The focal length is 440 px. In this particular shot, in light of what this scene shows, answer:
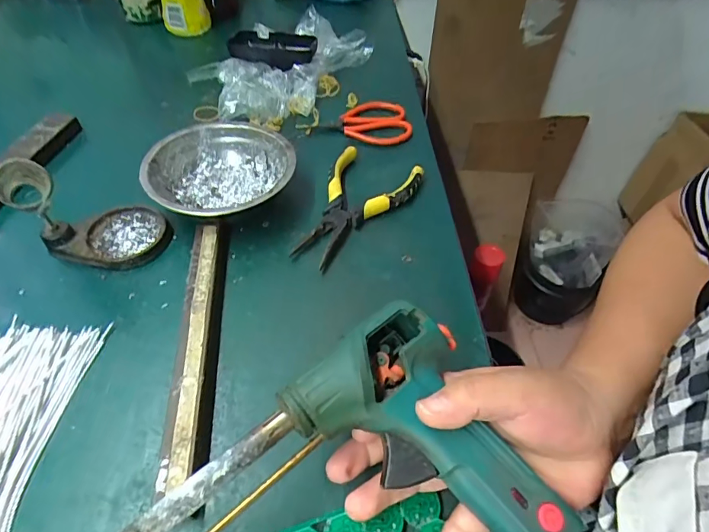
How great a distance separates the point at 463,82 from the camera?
29.34 inches

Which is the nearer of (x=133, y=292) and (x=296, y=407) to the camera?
(x=296, y=407)

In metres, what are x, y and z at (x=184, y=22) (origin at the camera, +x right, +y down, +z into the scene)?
(-0.227, -0.325, 0.581)

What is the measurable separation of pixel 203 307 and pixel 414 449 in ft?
0.58

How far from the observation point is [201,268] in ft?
1.09

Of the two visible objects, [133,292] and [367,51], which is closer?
[133,292]

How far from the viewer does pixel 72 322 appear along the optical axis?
31.3 cm

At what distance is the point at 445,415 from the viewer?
20.7 cm

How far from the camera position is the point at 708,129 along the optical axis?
843mm

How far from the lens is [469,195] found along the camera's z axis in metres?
0.96

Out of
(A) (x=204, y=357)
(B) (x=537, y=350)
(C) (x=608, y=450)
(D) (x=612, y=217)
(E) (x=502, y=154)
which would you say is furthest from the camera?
(B) (x=537, y=350)

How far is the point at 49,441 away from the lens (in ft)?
0.85

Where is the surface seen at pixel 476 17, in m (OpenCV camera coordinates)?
(0.148, -0.302, 0.528)

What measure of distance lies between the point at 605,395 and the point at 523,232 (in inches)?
33.83

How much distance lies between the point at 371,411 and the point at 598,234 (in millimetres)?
1035

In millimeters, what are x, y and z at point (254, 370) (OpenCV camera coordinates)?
(-69, 71, 299)

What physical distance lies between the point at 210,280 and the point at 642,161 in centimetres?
95.2

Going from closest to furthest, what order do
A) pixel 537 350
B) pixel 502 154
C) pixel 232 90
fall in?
pixel 232 90, pixel 502 154, pixel 537 350

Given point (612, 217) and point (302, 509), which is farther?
point (612, 217)

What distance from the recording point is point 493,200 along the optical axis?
0.97 meters

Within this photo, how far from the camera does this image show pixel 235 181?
392mm

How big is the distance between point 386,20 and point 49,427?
59.5 centimetres

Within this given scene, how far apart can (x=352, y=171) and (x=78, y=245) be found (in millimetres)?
250
